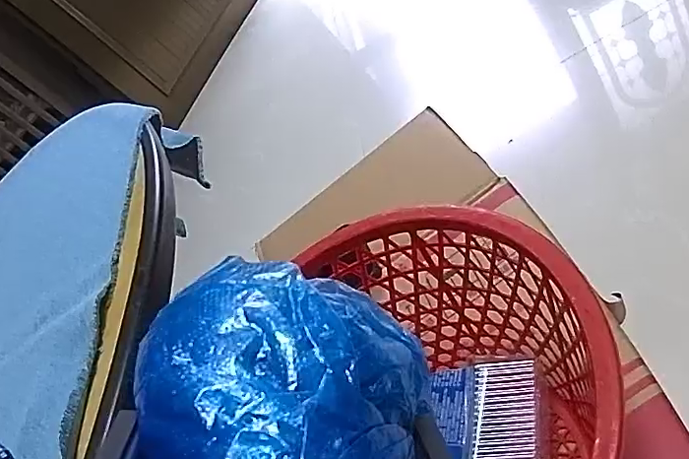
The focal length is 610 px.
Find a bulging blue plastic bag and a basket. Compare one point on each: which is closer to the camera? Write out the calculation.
Bulging blue plastic bag: at (281, 390), depth ≈ 9.9 cm
Basket: at (478, 284), depth ≈ 31.7 cm
Comparison: 9.9 < 31.7
Closer: bulging blue plastic bag
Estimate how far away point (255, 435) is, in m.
0.095
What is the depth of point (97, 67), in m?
1.978
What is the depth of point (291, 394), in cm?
9.9
